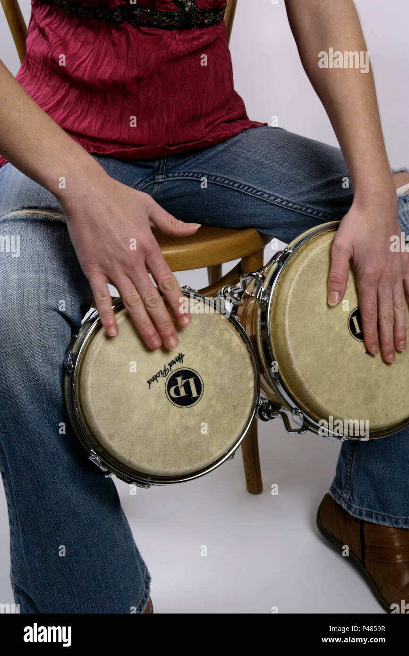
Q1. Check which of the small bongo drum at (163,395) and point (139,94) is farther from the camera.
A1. point (139,94)

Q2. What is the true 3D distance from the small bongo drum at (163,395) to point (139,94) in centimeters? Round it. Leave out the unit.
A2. 37

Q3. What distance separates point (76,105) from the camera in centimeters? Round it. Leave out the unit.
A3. 112

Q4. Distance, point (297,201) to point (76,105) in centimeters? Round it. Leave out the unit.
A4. 28

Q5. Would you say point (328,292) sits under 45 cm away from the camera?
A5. no

